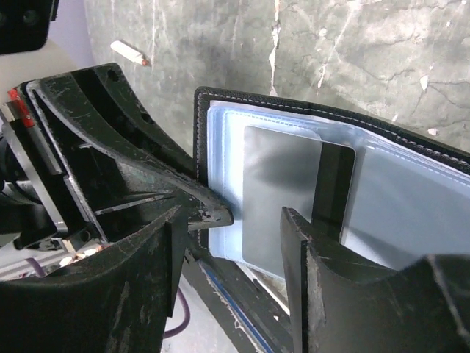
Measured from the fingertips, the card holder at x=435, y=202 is eight centimetres away.
